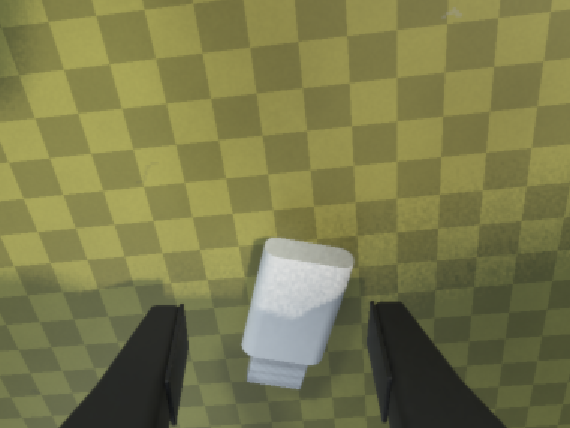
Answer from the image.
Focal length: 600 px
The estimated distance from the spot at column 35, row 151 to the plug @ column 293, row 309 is 2.7in.
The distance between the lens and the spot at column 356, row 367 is 6.5in.
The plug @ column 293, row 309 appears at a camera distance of 5.6in.
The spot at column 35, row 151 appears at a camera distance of 5.1in.
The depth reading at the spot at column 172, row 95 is 4.8in.
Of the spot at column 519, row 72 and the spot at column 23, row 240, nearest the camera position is the spot at column 519, row 72.
